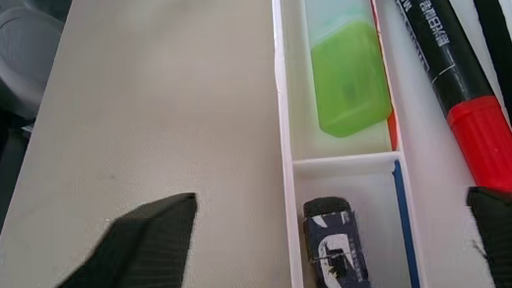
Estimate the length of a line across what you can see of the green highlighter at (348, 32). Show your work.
Actual size ≈ 2.7 cm
Opposite edges: (308, 37), (375, 29)
Size in the image = √((375 - 308)² + (37 - 29)²) = 67 px
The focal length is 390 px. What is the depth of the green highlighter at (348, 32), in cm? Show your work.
Depth = focal length · actual size / size in the image = 390 · 2.7 / 67 = 15.7 cm
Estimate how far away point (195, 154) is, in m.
0.153
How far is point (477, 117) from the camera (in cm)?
13.3
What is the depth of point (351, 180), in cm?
14.6
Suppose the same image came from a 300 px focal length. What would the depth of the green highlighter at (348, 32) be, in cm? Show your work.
Depth = focal length · actual size / size in the image = 300 · 2.7 / 67 = 12.1 cm
